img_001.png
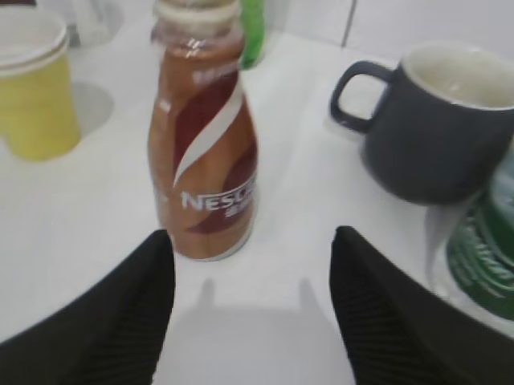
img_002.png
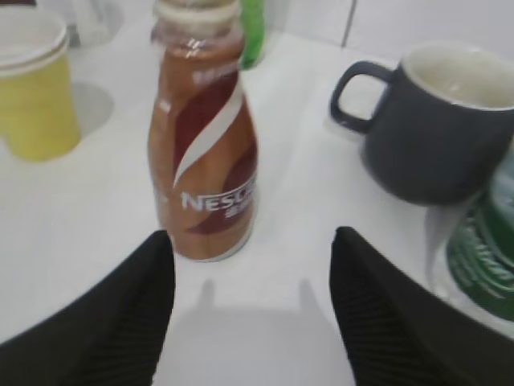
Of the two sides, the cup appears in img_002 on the right.
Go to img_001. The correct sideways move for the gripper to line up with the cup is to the right.
